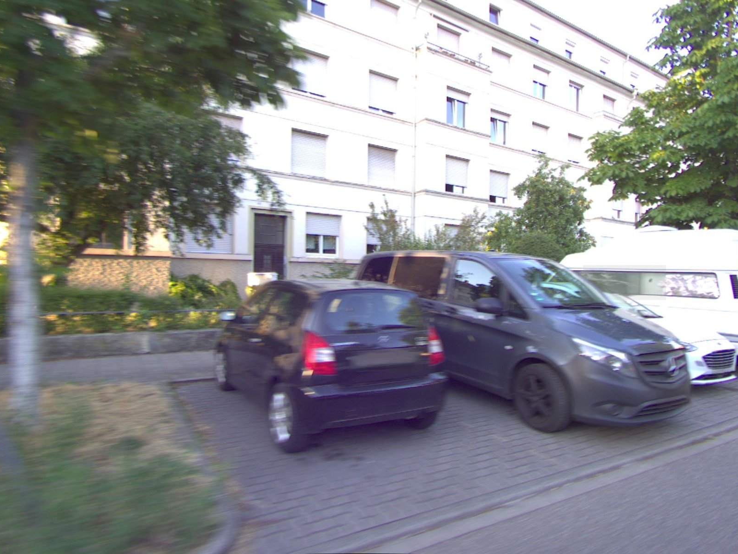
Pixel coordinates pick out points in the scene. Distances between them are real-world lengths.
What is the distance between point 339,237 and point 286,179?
10.1 feet

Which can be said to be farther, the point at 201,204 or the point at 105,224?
the point at 201,204

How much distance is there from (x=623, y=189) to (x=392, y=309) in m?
9.91

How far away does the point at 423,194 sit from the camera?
20.0 m

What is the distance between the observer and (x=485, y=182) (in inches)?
915

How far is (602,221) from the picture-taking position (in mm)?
28052

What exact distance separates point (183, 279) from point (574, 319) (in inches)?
501

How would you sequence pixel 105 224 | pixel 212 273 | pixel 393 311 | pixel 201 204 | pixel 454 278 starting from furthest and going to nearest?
pixel 212 273, pixel 201 204, pixel 105 224, pixel 454 278, pixel 393 311

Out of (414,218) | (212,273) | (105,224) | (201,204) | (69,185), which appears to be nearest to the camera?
(69,185)

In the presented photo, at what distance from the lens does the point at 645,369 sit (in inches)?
186

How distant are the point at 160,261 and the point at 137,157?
5.29 meters

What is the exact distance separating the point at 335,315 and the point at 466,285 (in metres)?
2.70

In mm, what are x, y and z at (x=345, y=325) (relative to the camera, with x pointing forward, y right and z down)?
(3770, -195, 385)

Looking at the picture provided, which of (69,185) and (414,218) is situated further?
(414,218)

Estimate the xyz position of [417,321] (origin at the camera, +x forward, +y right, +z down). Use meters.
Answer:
(4.22, 0.44, 0.40)

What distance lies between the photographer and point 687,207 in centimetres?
922

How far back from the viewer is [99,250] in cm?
1317

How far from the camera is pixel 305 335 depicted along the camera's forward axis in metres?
3.83

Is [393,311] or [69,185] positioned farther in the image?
[69,185]

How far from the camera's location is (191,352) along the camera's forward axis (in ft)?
26.2

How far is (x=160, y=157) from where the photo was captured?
875cm

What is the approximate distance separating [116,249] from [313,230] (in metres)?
7.81

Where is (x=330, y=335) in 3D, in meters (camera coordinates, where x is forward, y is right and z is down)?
(3.83, -0.33, 0.48)
